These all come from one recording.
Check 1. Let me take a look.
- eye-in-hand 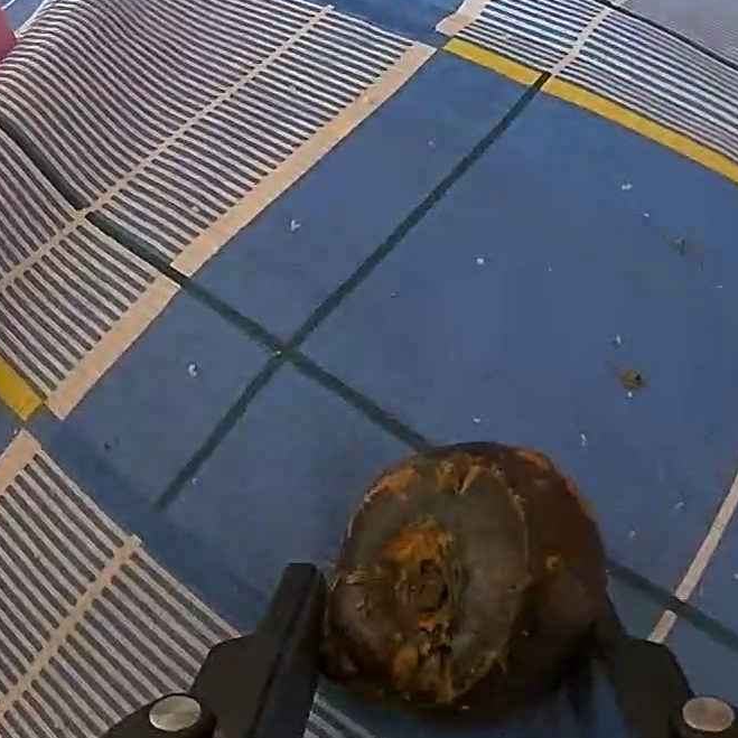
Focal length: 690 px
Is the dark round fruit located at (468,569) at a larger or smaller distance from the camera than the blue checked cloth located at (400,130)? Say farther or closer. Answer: closer
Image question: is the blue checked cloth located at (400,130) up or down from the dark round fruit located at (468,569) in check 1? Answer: up
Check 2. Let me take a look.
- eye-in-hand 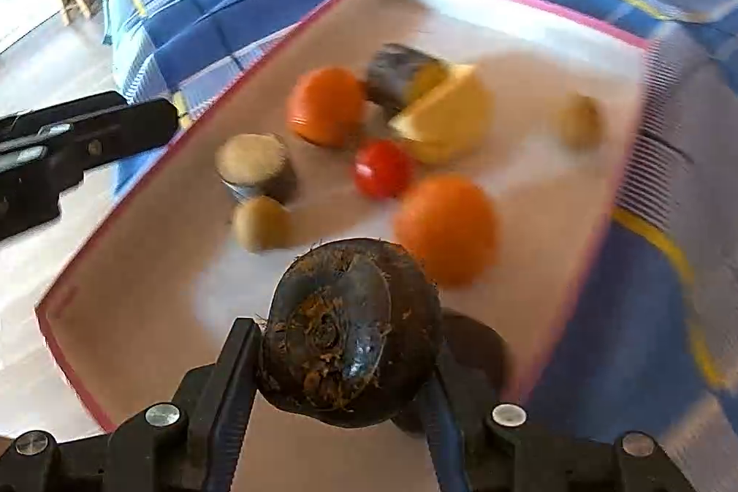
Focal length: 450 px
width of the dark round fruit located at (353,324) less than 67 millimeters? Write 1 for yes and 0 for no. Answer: 1
